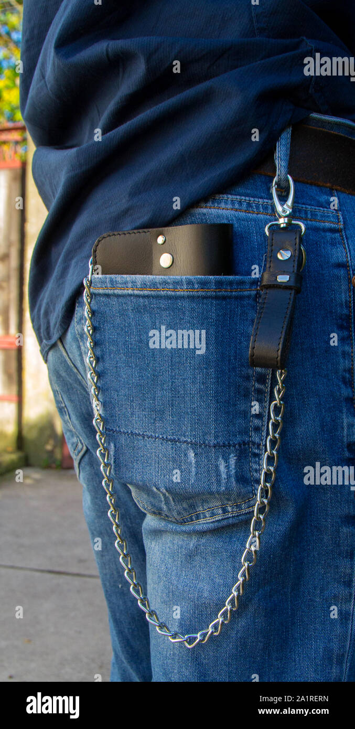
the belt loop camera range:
27.8 in
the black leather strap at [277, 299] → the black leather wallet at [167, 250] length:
4.3 in
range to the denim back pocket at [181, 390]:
26.7 in
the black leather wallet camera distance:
27.3 in
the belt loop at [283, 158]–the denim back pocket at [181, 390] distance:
9.0 in
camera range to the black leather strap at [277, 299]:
26.0 in
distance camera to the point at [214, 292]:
26.1 in
